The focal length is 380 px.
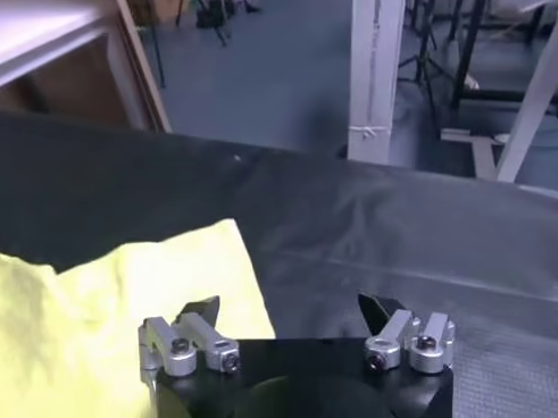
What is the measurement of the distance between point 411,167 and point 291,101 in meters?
0.908

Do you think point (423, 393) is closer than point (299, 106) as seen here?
Yes

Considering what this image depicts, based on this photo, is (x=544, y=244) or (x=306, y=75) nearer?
(x=544, y=244)

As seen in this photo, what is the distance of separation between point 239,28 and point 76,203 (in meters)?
3.343

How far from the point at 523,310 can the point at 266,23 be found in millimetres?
3588

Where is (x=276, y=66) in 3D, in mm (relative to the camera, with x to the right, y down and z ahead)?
(-16, -994, 2622)

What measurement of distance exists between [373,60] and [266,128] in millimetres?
1152

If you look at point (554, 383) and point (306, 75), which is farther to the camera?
point (306, 75)

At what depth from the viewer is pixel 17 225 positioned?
1.120 feet

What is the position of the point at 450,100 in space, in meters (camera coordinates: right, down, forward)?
(0.894, -0.565, 1.964)

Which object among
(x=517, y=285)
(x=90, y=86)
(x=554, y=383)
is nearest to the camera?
(x=554, y=383)

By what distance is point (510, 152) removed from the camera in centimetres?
121.9

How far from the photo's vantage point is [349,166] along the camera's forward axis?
1.197ft

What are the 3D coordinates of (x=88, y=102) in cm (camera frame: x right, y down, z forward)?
(-63.8, -35.5, 123.9)

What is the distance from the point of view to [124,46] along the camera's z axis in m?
1.071

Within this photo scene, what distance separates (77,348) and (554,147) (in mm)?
2041

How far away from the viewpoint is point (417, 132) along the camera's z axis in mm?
1789

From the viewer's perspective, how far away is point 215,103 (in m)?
2.288

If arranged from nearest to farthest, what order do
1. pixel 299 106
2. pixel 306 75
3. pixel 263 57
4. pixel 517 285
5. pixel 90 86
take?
pixel 517 285, pixel 90 86, pixel 299 106, pixel 306 75, pixel 263 57

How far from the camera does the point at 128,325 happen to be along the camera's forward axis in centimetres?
25.1

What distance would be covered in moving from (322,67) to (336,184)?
2413mm

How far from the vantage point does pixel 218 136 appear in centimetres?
199.7

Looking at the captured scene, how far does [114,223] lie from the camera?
1.091 feet
